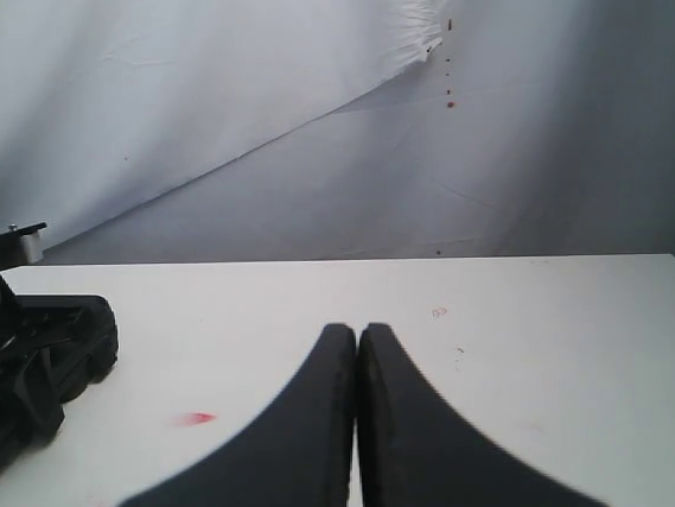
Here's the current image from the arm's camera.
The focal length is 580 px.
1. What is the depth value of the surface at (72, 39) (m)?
About 0.887 m from the camera.
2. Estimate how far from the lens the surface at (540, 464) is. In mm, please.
About 403 mm.
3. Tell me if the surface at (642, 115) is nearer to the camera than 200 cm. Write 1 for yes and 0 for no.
1
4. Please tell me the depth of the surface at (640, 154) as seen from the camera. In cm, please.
Estimated at 93.5 cm.
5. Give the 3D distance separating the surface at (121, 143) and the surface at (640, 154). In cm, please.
Straight line: 84.1 cm.
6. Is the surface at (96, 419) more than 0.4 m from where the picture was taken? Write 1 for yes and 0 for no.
1
